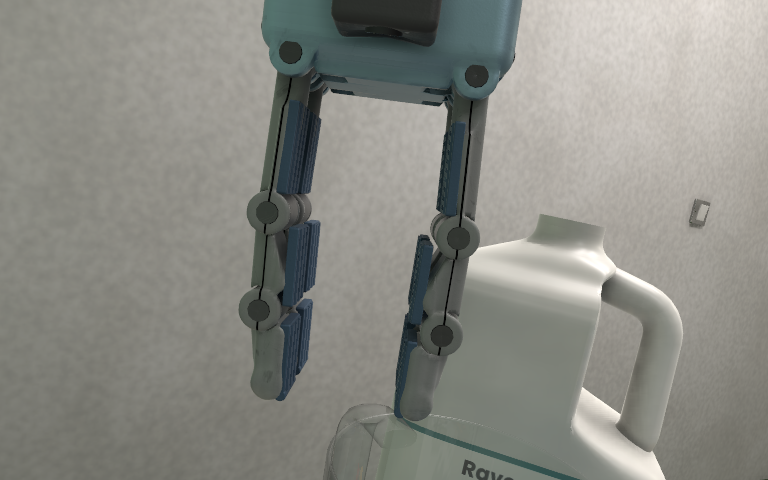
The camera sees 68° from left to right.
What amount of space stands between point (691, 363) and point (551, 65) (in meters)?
1.325

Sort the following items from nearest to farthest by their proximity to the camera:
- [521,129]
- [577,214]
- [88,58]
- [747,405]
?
[88,58] → [521,129] → [577,214] → [747,405]

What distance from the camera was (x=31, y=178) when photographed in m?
1.020

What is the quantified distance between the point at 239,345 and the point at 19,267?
0.455 m

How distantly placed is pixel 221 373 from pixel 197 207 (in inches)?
14.87

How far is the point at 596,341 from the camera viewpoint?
1.853 m

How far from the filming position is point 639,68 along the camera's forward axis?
5.610 feet

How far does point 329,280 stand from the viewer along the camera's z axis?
4.412ft

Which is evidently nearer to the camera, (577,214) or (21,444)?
(21,444)

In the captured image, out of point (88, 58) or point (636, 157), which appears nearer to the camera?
point (88, 58)

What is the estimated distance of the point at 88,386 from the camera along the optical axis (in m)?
1.132

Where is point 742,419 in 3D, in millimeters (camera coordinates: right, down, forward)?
(1529, 765, 2406)

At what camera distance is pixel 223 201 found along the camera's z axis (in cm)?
119.1

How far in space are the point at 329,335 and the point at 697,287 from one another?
145.9 cm

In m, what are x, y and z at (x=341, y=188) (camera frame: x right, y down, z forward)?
(-0.099, -0.120, 1.315)

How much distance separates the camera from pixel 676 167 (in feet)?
6.172

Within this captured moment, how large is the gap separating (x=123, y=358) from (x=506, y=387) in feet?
3.405

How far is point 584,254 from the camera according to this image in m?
0.342

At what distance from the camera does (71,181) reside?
1051mm

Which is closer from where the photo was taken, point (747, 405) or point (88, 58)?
point (88, 58)

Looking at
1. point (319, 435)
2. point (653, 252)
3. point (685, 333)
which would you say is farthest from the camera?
point (685, 333)

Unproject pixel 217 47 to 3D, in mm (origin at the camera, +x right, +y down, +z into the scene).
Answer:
(-333, -385, 1128)

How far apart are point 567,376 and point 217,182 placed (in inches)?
39.07
